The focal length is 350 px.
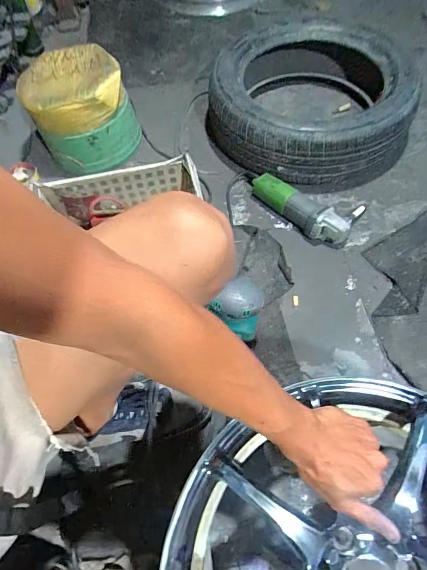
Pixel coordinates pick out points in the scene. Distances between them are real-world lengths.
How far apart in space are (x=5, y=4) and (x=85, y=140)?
0.596m

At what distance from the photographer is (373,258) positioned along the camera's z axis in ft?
2.451

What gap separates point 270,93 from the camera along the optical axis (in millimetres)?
1105

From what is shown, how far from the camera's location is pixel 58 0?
4.134ft

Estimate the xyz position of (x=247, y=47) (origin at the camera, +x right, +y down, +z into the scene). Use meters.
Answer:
(0.090, -0.626, 0.926)

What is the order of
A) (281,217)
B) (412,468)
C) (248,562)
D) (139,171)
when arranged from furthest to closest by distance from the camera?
1. (281,217)
2. (139,171)
3. (248,562)
4. (412,468)

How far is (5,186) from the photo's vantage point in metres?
0.169

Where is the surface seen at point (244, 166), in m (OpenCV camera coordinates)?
(0.079, -0.299, 0.880)

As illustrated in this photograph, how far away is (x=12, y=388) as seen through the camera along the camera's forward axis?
31.8cm

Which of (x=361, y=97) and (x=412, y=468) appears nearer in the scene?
(x=412, y=468)

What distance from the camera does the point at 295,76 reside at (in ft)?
3.606

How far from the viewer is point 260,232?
30.43 inches

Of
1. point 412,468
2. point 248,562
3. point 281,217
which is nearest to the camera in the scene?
point 412,468

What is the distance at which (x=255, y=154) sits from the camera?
832 millimetres

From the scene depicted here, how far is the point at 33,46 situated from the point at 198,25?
1.928 ft

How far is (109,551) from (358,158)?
879 millimetres

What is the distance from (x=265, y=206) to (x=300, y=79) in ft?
1.853

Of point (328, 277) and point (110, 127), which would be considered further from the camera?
point (110, 127)

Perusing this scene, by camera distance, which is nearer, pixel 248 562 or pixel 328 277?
pixel 248 562

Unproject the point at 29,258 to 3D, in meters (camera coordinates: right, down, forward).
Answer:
(-0.092, -0.013, 0.173)

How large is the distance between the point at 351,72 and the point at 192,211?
1.136 metres

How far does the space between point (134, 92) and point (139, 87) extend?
3.2cm

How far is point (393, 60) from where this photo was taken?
83.7cm
